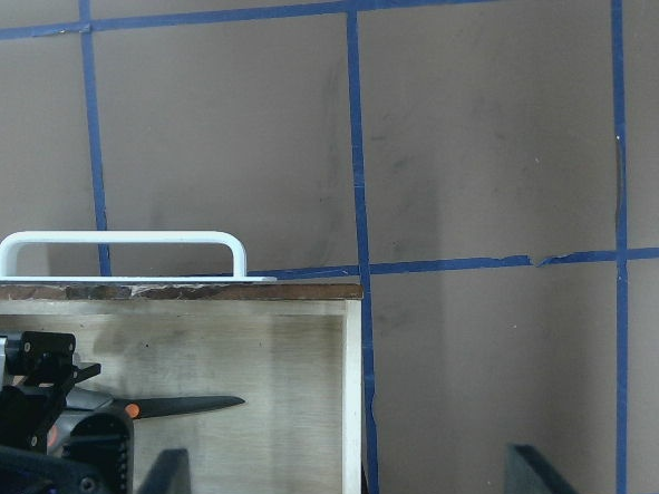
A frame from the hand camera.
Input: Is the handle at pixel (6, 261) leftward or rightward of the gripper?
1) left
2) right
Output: 1
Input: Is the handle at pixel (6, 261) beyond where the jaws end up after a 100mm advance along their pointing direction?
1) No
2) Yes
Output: 2
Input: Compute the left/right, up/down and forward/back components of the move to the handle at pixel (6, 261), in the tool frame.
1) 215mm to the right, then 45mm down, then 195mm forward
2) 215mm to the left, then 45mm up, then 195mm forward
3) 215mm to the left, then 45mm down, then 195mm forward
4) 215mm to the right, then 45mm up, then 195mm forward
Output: 2
